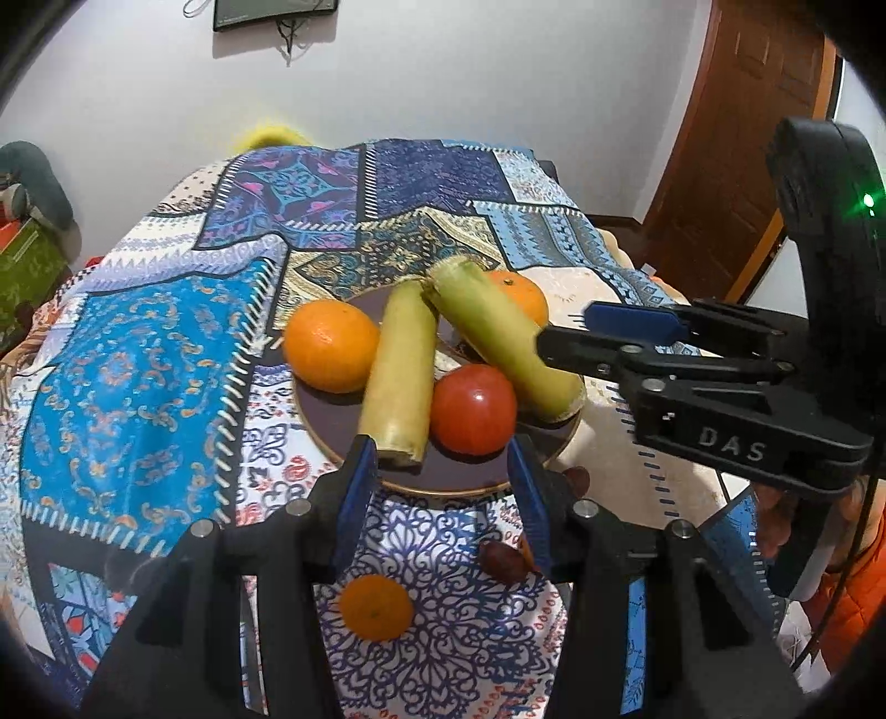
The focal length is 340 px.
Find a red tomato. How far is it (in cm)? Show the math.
Position in the image: (475, 400)
Opposite edges: (470, 454), (477, 364)
Size in pixels = sqrt((477 - 470)^2 + (454 - 364)^2) = 90 px
Physical size: about 4.7 cm
Depth = focal length * physical size / size in pixels = 340 * 4.7 / 90 = 17.8 cm
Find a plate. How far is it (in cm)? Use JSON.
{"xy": [330, 418], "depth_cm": 18.7}
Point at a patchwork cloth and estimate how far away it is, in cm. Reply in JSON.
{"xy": [183, 323], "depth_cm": 21.7}
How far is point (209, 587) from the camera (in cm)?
4.5
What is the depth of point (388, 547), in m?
0.154
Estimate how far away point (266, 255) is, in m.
0.275
